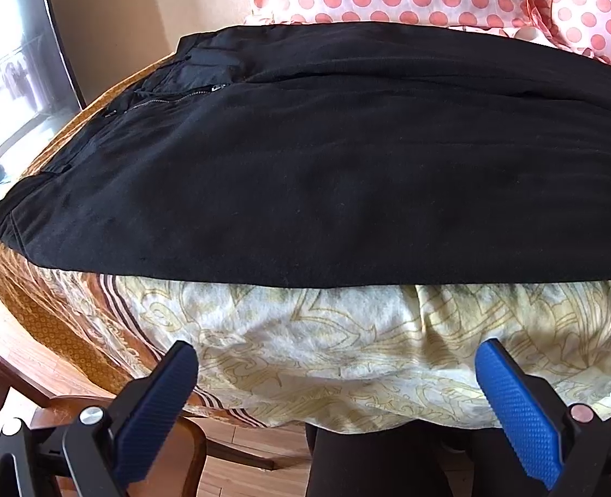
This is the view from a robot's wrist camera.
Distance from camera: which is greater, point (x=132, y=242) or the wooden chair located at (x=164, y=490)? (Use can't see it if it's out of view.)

I think the wooden chair located at (x=164, y=490).

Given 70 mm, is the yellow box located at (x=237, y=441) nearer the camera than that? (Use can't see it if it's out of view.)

can't see it

